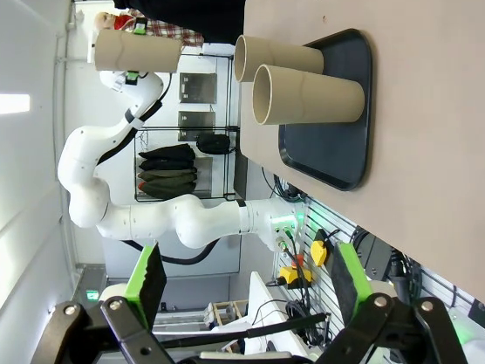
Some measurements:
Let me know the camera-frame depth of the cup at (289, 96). 40.8 centimeters.
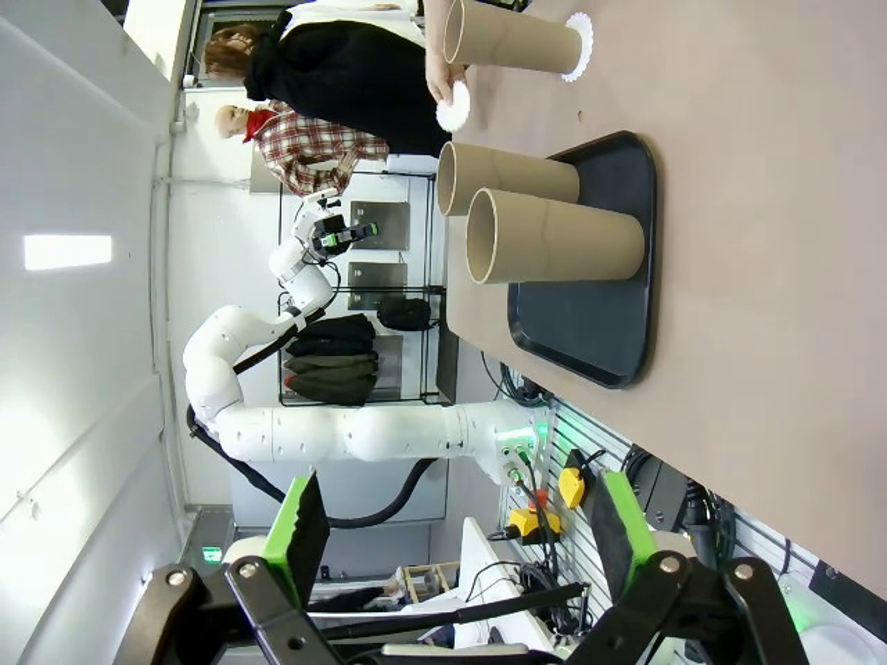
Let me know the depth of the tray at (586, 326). 56.4 centimeters.
